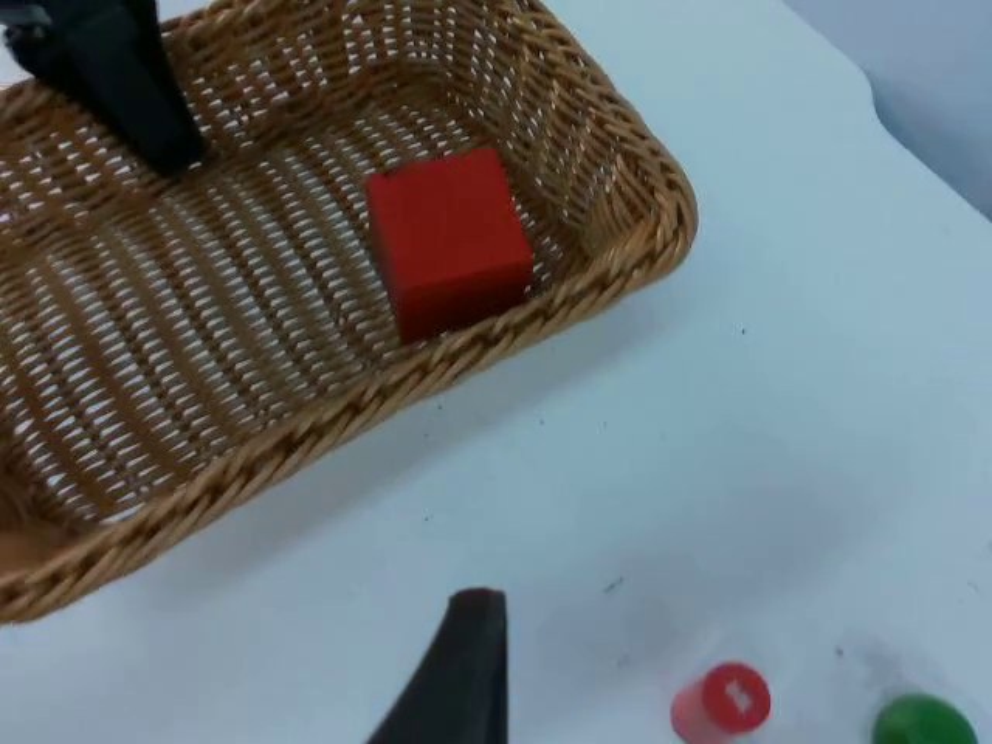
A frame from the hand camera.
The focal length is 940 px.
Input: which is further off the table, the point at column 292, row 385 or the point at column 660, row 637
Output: It's the point at column 292, row 385.
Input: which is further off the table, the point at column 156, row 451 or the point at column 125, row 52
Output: It's the point at column 125, row 52.
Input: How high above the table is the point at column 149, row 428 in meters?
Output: It's 0.042 meters up.
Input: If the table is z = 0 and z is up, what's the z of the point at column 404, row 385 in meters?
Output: Its height is 0.157 meters.
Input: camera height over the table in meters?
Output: It's 0.454 meters up.
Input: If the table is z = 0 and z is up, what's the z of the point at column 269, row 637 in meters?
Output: It's 0.000 meters up.
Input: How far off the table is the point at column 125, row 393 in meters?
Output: Its height is 0.041 meters.
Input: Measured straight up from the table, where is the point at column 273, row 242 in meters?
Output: Its height is 0.044 meters.
